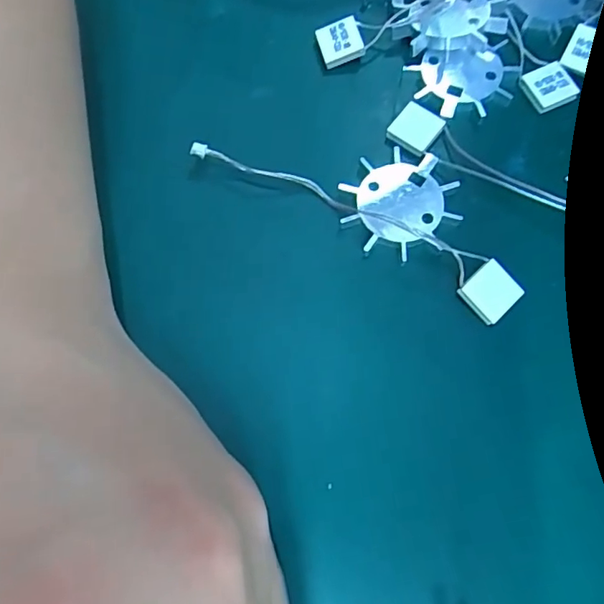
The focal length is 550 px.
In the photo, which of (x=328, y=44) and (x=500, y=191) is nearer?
(x=500, y=191)

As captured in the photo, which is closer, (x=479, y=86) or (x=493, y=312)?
(x=493, y=312)

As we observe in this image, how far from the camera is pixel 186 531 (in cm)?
10.1

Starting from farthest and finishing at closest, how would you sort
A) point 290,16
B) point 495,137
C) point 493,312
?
point 290,16, point 495,137, point 493,312

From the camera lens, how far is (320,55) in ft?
0.690

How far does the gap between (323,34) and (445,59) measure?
4.7cm

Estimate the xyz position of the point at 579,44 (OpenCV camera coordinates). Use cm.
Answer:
(10.1, -9.3, 20.1)

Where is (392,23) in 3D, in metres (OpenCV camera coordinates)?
(0.033, -0.103, 0.205)

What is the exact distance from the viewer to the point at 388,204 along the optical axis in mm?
188

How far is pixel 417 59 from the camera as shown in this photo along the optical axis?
0.204m

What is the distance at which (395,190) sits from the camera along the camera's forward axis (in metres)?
0.188

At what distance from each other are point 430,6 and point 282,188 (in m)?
0.090

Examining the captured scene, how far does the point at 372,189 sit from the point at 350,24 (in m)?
0.068

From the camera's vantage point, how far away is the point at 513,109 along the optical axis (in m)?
0.201

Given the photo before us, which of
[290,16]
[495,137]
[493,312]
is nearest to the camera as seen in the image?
[493,312]

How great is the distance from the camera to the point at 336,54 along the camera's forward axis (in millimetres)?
208

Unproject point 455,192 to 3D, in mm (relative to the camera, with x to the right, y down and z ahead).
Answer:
(52, -37, 190)

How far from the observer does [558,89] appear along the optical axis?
20.0 centimetres

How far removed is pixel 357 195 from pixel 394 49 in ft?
0.207

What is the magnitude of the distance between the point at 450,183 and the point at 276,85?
7.7 centimetres

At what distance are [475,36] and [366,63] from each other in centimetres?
4.0

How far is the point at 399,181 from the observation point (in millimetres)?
190
